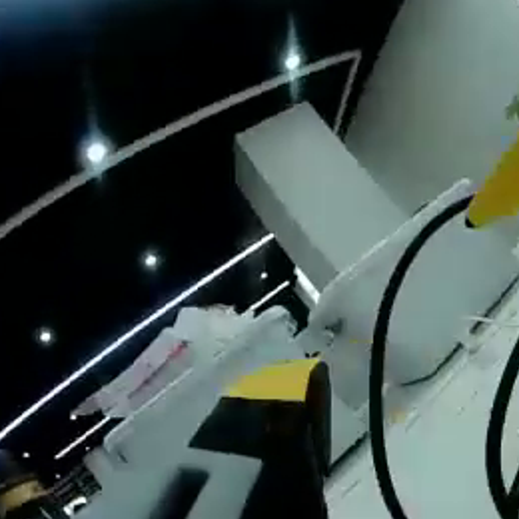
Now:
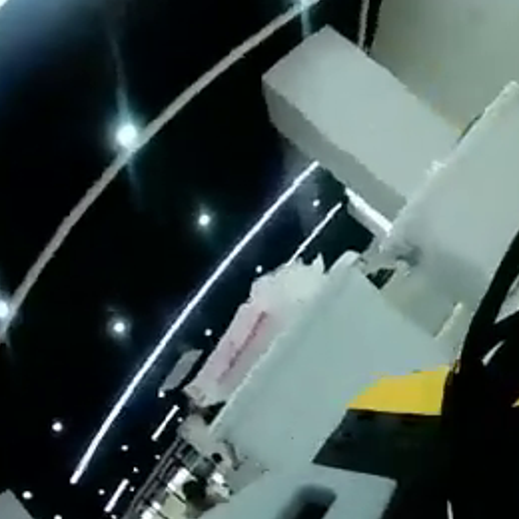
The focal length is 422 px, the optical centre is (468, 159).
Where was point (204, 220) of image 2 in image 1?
[151, 261]
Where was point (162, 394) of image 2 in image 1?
[74, 417]
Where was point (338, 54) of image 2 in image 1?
[311, 133]
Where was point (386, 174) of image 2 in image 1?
[335, 259]
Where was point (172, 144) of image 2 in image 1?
[135, 175]
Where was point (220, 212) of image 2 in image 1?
[168, 258]
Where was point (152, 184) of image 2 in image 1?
[108, 209]
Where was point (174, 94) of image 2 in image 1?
[149, 129]
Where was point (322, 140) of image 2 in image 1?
[281, 213]
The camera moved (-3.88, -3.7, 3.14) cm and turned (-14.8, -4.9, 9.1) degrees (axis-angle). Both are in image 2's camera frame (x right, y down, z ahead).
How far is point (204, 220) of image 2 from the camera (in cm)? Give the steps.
In image 1: (151, 261)
Lens distortion: too large to triangulate
Estimated depth ≈ 383.7 cm
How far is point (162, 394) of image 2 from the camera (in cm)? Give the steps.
In image 1: (74, 417)
Lens distortion: too large to triangulate
Estimated depth ≈ 407.3 cm
